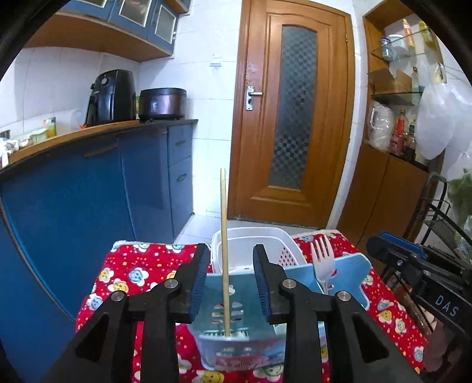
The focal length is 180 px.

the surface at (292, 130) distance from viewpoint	116.7 cm.
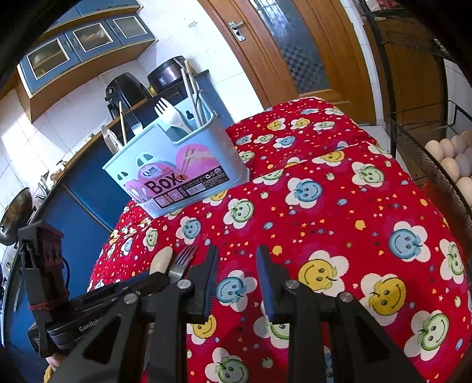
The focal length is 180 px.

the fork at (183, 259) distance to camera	19.8 cm.
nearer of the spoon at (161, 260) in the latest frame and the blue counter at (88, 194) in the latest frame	The spoon.
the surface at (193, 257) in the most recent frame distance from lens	19.7 cm.
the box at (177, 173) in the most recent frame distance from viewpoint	22.2 cm.
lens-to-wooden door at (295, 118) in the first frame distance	112.2 cm.
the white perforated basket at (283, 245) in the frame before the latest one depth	29.7 cm.
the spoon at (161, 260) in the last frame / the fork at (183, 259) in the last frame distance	2.9 cm.
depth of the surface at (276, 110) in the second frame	36.1 cm.
